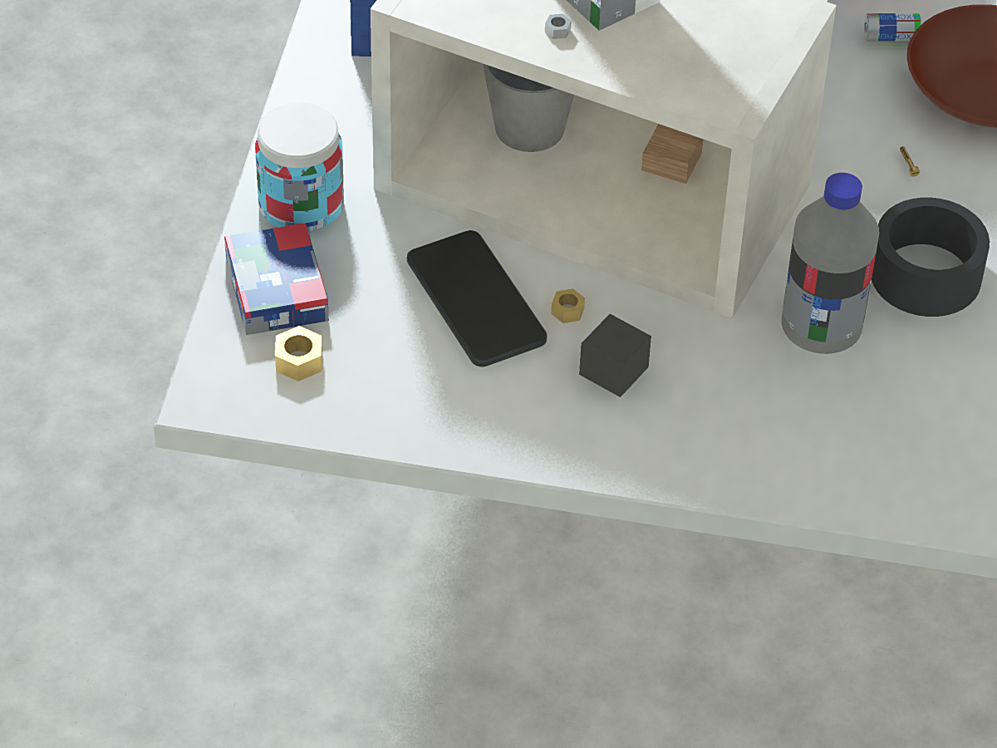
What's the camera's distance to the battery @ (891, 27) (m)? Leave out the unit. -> 2.65
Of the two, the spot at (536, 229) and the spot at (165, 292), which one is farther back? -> spot at (165, 292)
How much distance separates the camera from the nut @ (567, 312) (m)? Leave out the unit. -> 2.42
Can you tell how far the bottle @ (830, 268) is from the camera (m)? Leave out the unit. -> 2.33
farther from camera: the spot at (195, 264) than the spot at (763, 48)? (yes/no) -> Yes
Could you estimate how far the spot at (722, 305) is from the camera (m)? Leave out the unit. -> 2.43
